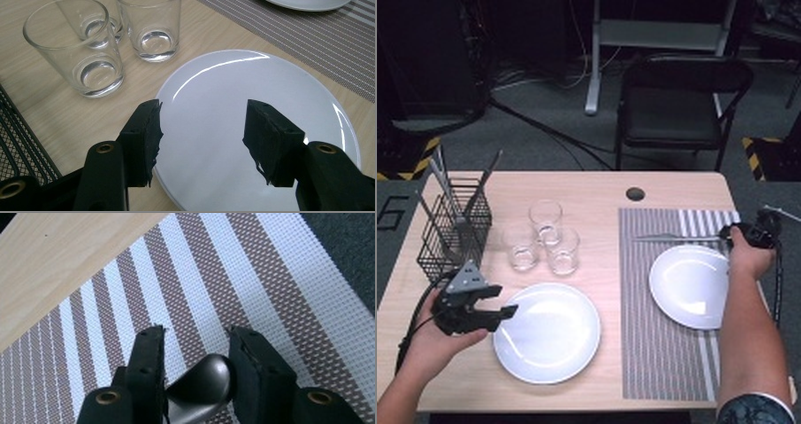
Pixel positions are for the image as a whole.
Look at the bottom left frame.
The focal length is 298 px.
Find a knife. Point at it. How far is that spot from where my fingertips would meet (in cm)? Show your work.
Where the fingertips would meet: pixel (193, 353), depth ≈ 11.2 cm
Knife: pixel (199, 390), depth ≈ 9.3 cm
Forward = object depth − fingertip depth = 9.3 − 11.2 = -1.9 cm
Right of the fingertips ≈ 0.0 cm
Down from the fingertips ≈ 1.0 cm
Total distance = √(forward² + right² + down²) = √((-1.9)² + 0.0² + 1.0²) = 2.1 cm
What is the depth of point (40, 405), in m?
0.193
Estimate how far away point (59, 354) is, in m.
0.193
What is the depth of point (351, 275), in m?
0.690
